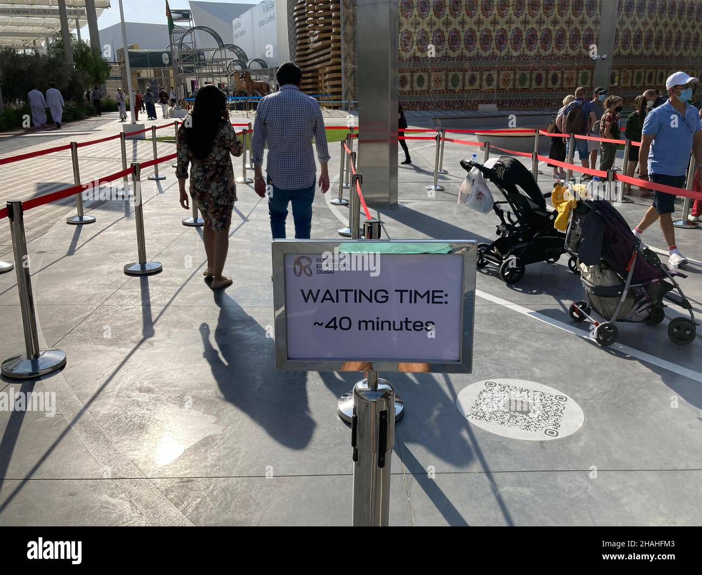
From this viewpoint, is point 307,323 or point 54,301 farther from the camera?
point 54,301

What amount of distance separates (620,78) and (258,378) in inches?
1440

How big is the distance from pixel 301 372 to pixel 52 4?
47768mm

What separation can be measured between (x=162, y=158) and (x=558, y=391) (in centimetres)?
743

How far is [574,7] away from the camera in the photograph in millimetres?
32812

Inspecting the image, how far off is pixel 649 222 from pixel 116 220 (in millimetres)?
7390

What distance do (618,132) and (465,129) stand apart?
13836 millimetres

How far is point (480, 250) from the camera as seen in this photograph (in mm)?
6820

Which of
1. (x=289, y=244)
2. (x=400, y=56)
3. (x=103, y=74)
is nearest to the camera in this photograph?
(x=289, y=244)

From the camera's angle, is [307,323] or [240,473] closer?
[307,323]

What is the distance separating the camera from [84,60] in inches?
1500

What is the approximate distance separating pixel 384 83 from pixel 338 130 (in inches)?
576

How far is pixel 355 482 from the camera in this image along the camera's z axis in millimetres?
2227

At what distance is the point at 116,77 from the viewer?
75.2m

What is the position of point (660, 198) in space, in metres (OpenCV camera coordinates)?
(3.33, -0.96, 6.62)

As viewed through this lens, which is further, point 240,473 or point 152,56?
point 152,56

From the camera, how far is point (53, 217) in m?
9.75

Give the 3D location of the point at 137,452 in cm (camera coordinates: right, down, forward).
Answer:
(-119, 92, 345)

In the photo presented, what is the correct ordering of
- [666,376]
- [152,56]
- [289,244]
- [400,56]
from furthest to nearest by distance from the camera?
1. [152,56]
2. [400,56]
3. [666,376]
4. [289,244]

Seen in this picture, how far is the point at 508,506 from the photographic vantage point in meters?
2.97

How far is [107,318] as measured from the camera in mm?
5449

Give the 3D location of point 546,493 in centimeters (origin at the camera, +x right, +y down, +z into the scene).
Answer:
(97, 102, 306)
